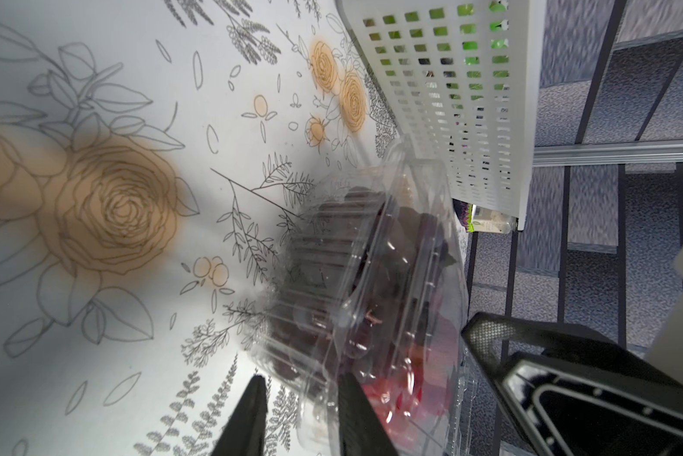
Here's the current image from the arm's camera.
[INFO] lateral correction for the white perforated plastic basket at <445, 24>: right
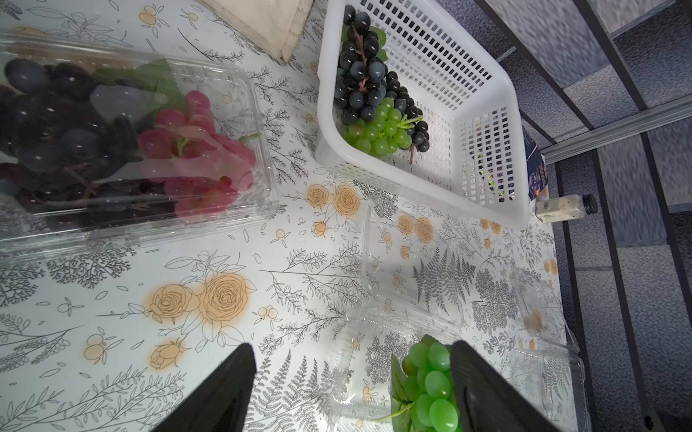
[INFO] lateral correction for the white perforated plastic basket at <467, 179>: right
